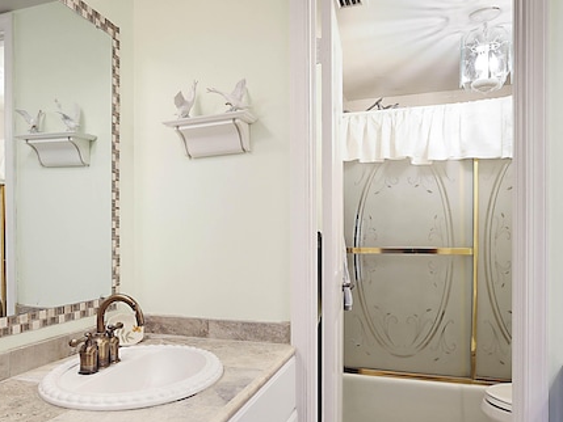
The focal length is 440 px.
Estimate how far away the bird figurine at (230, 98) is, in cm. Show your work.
Edge pixels: (207, 91), (246, 81)
Actual span ≈ 14.7 cm
Span in the image = √((246 - 207)² + (91 - 81)²) = 40 px
Distance = focal length · actual span / span in the image = 440 · 14.7 / 40 = 161.7 cm
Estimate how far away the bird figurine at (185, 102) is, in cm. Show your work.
Edge pixels: (193, 80), (180, 118)
Actual span ≈ 14.9 cm
Span in the image = √((193 - 180)² + (118 - 80)²) = 40 px
Distance = focal length · actual span / span in the image = 440 · 14.9 / 40 = 163.9 cm
